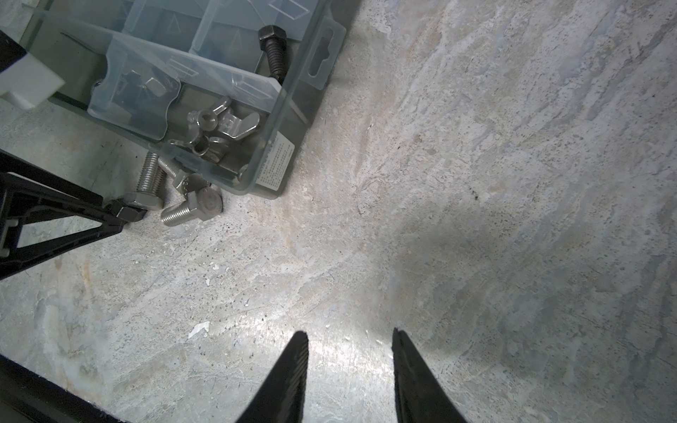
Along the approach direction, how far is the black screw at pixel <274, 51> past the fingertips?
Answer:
The black screw at pixel <274, 51> is 0.165 m ahead.
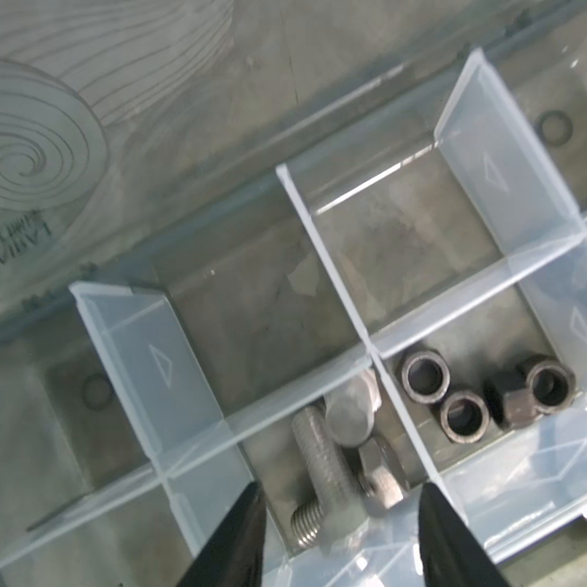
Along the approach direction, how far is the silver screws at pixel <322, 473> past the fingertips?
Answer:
The silver screws at pixel <322, 473> is 0.048 m ahead.
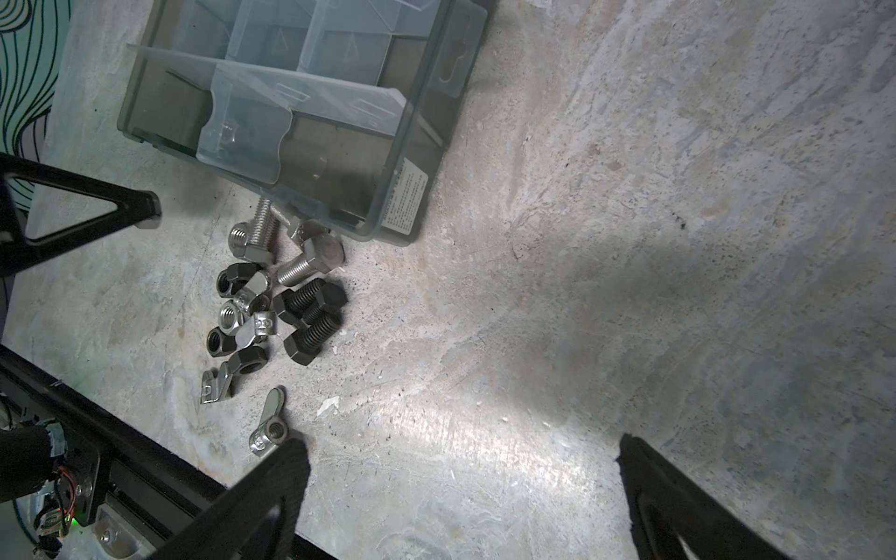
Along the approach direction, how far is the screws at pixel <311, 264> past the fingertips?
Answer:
The screws at pixel <311, 264> is 0.127 m ahead.
